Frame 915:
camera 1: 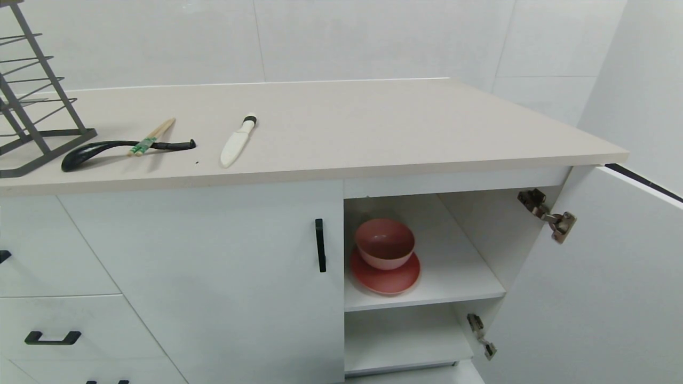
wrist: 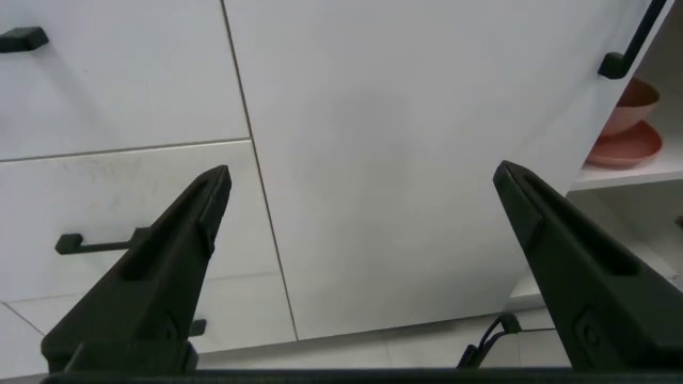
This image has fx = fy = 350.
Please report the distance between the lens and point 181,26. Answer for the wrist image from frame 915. 26.4 centimeters.
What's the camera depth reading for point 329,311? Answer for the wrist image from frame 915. 55.5 centimeters.
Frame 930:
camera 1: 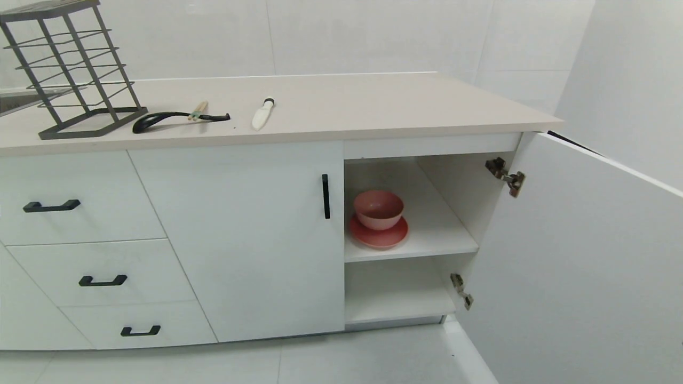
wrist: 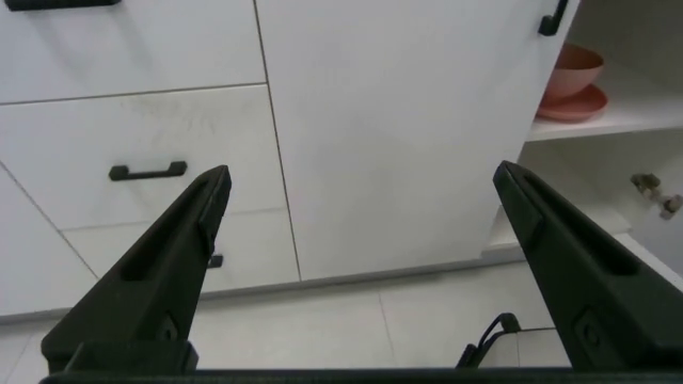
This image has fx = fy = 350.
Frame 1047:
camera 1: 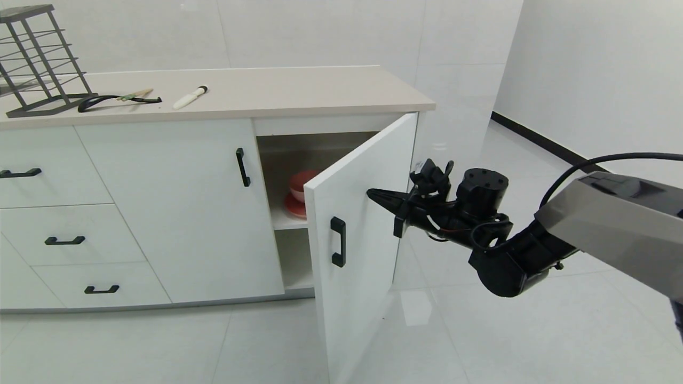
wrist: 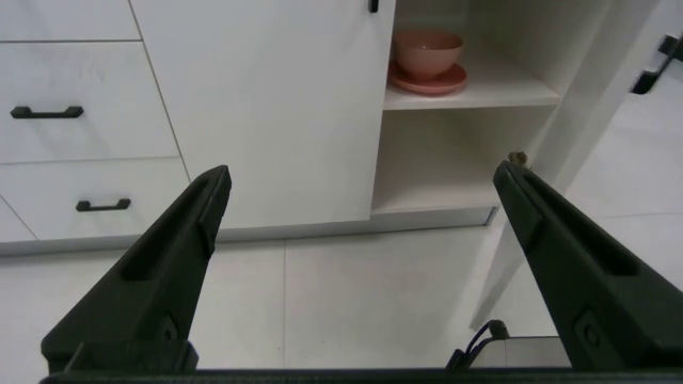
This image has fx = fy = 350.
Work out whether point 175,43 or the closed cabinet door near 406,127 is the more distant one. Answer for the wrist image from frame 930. The closed cabinet door near 406,127.
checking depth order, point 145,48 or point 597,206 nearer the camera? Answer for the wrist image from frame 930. Point 145,48.
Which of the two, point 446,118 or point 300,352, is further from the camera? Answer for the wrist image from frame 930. Point 300,352.
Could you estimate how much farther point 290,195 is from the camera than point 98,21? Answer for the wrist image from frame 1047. 25.1 centimeters.
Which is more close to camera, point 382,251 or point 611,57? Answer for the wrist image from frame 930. Point 382,251.
